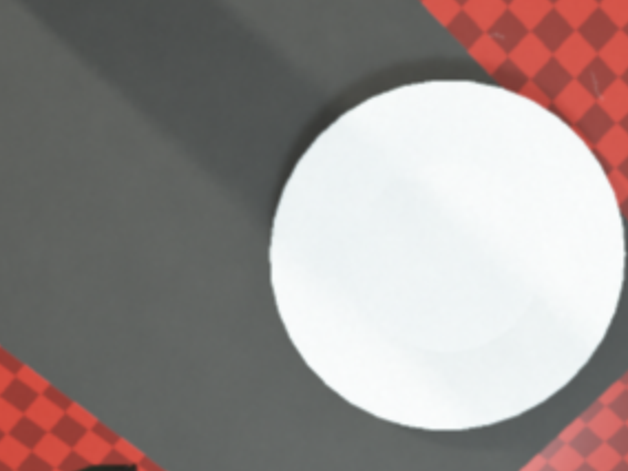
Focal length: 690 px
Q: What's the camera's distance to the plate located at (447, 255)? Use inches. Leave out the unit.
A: 13.5
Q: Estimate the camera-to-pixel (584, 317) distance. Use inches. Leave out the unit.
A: 12.8
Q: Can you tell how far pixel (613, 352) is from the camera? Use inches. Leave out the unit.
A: 13.5
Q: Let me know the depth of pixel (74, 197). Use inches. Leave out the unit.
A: 14.6
